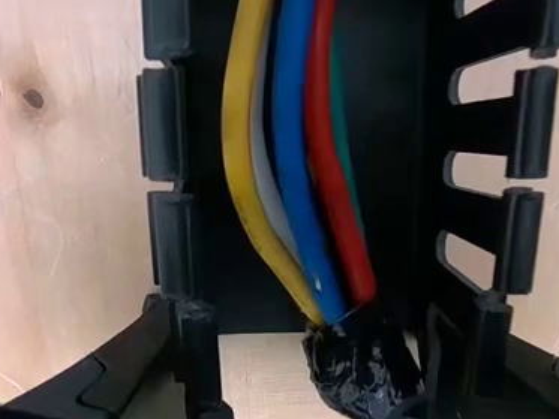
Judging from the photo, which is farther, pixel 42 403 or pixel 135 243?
pixel 135 243

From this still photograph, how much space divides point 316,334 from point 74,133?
2.43 inches

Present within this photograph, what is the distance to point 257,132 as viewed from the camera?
88mm

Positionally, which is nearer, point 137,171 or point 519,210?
point 519,210

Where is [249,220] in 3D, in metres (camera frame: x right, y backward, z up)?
(-0.005, -0.088, -0.002)

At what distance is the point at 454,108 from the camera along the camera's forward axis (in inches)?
3.36

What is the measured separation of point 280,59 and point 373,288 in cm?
4.5

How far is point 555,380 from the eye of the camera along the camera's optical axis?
6.7cm

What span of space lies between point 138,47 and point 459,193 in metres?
0.07

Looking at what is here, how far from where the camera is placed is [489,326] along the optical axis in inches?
2.90

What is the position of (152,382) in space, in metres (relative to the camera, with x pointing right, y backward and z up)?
(-0.019, -0.069, -0.025)

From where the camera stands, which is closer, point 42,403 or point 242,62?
point 42,403

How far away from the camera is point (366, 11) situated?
3.67 inches

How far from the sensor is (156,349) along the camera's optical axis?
0.08 metres

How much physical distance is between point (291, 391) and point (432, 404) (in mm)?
32

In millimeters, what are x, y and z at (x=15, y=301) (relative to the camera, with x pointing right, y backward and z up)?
(-56, -100, -19)

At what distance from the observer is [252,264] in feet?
0.33

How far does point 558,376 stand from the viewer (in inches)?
2.68

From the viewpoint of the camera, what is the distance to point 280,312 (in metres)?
0.10

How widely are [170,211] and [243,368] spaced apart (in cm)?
5.1
